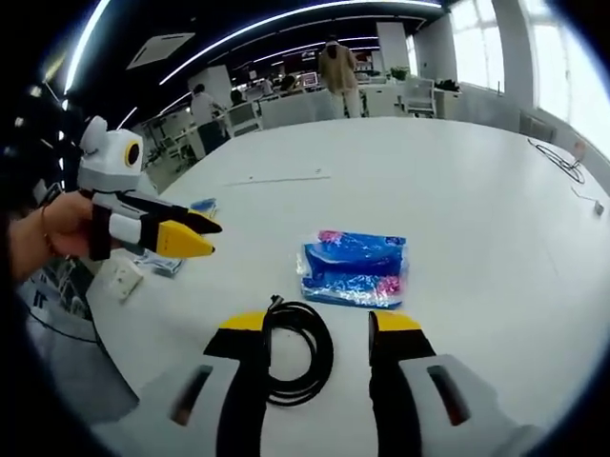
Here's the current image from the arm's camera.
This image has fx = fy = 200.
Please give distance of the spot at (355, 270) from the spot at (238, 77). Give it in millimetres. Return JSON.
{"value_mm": 3895}
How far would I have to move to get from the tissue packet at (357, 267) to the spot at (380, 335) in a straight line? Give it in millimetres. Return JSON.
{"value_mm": 164}
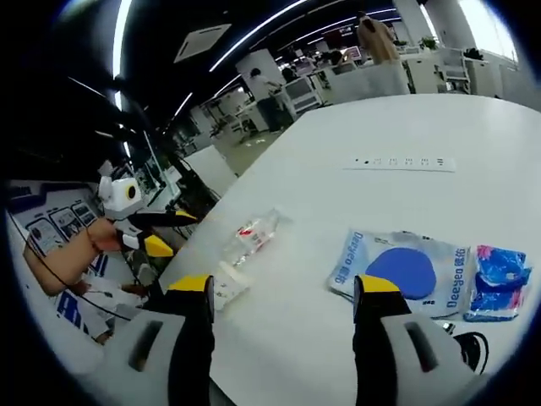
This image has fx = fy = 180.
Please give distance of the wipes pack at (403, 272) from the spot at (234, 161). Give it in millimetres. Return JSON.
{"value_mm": 3777}
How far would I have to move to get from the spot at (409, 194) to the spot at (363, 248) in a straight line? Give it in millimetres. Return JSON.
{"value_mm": 153}
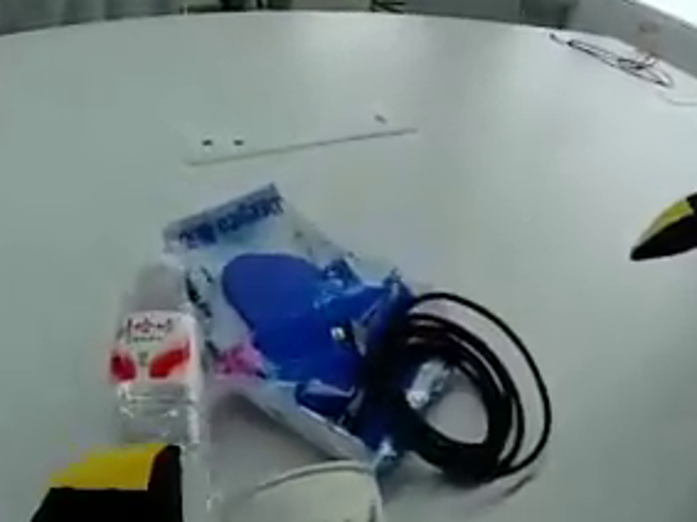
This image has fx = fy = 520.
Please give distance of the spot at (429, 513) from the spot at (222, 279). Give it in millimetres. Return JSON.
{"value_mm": 208}
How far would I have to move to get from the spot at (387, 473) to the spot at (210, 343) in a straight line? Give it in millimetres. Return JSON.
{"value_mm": 134}
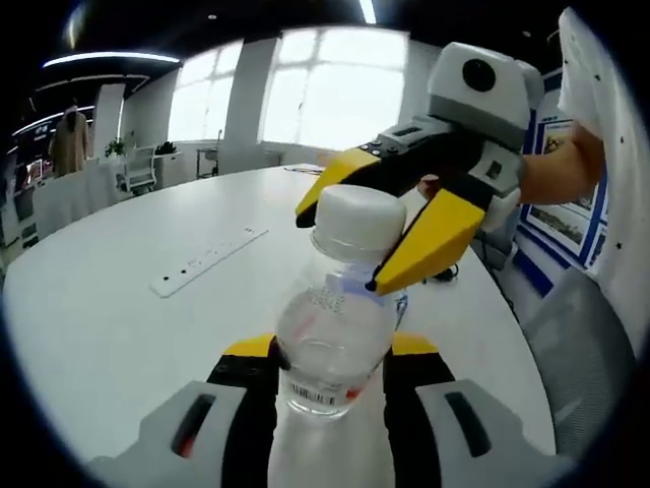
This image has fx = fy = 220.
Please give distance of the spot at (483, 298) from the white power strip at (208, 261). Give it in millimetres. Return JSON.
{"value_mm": 533}
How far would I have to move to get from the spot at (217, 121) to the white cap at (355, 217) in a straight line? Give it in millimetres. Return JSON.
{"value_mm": 3708}
